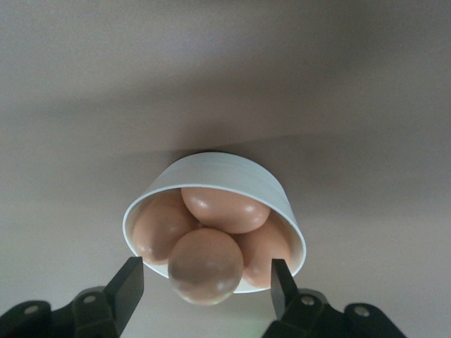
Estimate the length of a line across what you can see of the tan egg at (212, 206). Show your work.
Actual size ~ 5.2 cm
Edge pixels: (182, 197), (264, 223)
Size in the image = sqrt((264 - 182)**2 + (223 - 197)**2) = 86 px
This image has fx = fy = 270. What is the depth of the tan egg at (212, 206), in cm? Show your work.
Distance = focal length * actual size / size in the image = 270 * 5.2 / 86 = 16.3 cm
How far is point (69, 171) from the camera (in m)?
0.22
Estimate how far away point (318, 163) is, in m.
0.18
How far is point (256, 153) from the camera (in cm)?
18.1
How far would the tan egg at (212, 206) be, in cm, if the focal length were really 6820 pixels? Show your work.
Distance = focal length * actual size / size in the image = 6820 * 5.2 / 86 = 412.4 cm
